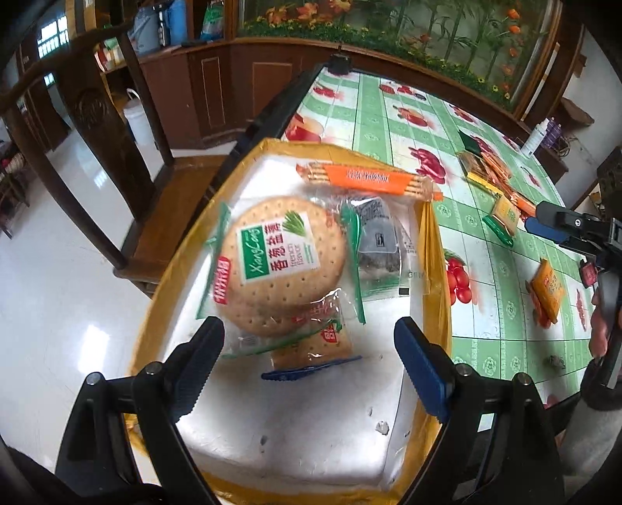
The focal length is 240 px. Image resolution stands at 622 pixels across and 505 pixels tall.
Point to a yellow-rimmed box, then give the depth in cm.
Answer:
(432, 233), 19.2 cm

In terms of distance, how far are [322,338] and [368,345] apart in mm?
43

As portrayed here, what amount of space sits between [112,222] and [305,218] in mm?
1454

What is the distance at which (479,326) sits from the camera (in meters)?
0.192

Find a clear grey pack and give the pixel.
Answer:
(379, 241)

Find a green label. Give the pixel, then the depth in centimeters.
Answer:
(284,256), 13.0 centimeters

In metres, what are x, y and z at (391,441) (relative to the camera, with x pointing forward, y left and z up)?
(0.127, -0.060, -0.134)

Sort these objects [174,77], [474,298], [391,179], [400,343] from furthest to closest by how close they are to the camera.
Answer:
[174,77], [474,298], [391,179], [400,343]

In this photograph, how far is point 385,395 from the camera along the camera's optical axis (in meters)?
0.148

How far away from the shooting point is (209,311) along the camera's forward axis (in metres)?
0.156

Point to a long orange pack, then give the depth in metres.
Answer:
(369, 179), 0.179 metres

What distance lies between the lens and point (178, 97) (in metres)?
1.006

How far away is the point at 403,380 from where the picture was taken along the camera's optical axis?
0.154m

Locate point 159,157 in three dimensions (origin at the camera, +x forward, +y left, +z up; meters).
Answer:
(1.326, 1.038, 0.691)

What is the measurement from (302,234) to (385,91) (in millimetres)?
551

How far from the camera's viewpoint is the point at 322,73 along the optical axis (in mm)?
469

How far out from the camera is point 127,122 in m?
1.192

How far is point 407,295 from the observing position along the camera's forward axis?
0.194 m

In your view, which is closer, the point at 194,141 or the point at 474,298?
the point at 474,298

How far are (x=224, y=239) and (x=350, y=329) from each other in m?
0.111

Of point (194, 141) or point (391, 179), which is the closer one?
point (391, 179)

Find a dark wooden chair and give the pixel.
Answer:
[109,128]
